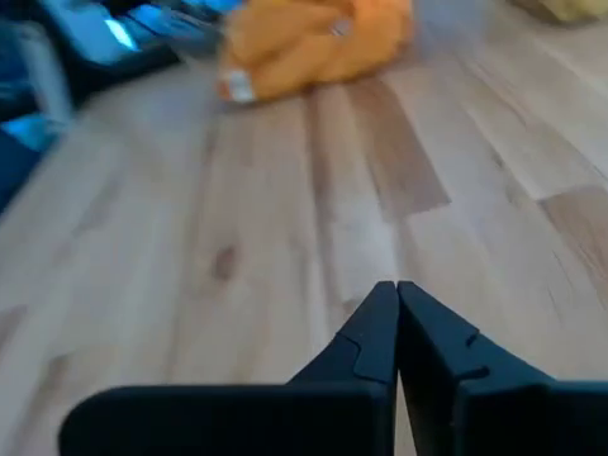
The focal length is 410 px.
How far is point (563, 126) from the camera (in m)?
0.28
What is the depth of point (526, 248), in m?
0.22
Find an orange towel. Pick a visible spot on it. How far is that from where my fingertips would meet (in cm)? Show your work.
Where the fingertips would meet: pixel (402, 299), depth ≈ 10.9 cm
Orange towel: pixel (300, 43), depth ≈ 39.2 cm
Ahead = object depth - fingertip depth = 39.2 - 10.9 = 28.3 cm
Right of the fingertips ≈ -7.0 cm
Down from the fingertips ≈ -19.6 cm
Total distance = √(ahead² + right² + down²) = √(28.3² + (-7.0)² + (-19.6)²) = 35.1 cm
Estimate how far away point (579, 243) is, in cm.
21.4
